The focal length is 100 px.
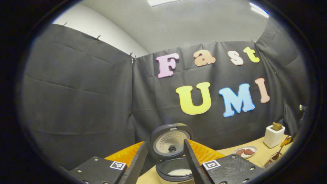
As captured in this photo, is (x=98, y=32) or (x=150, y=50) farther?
(x=150, y=50)

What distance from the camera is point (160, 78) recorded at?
109.9 cm

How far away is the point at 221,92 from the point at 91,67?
4.327 ft

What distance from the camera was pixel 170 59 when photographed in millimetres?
1160

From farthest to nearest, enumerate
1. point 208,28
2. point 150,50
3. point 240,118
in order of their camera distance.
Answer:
point 150,50 → point 208,28 → point 240,118

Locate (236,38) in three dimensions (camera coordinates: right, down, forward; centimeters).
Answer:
(216.7, -182.5, 182.0)

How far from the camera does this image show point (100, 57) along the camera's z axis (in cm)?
82.9

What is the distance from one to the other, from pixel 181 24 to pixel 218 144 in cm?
271.3

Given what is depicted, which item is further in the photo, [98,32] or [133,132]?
[98,32]

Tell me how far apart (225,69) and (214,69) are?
0.13 m

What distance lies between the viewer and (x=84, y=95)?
0.60 m

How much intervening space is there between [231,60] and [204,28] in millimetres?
1751

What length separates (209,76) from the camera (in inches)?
36.43

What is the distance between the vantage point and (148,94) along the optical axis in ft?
3.56

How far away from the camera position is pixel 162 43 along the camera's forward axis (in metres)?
2.63

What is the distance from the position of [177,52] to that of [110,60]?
0.85 metres

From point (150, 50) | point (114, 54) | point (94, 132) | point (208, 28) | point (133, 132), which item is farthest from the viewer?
point (150, 50)

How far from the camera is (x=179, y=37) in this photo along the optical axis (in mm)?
2299

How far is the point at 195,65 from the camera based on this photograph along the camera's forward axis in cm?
102.1

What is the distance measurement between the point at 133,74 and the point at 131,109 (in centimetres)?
54.0

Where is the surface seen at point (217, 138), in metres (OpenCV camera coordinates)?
(0.515, 0.507, 0.719)

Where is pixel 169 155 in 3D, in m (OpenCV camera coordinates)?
(0.030, 0.399, 0.422)

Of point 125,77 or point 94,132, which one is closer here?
point 94,132
